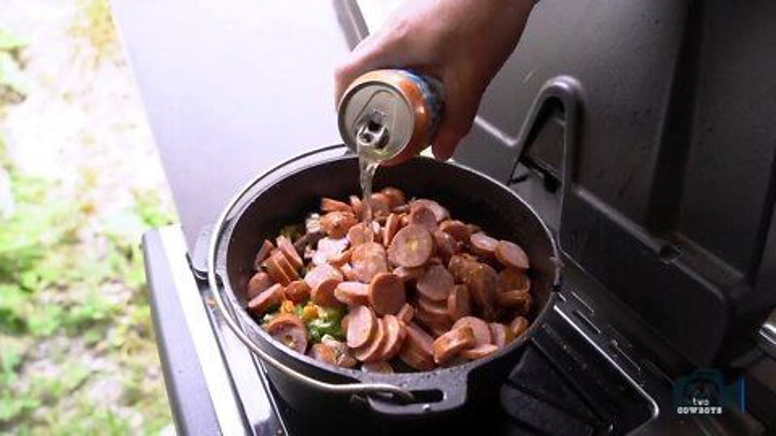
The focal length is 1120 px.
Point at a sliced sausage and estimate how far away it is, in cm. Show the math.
Location: (411, 246)
Opposite edges: (392, 260), (430, 233)
Span in the image = √((430 − 392)² + (260 − 233)²) = 47 px
Physical span ≈ 3.7 cm
Distance from the camera = focal length × physical span ÷ span in the image = 1120 × 3.7 ÷ 47 = 88.2 cm
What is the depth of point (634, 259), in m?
0.85
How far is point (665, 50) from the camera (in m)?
0.79
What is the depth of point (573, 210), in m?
0.90
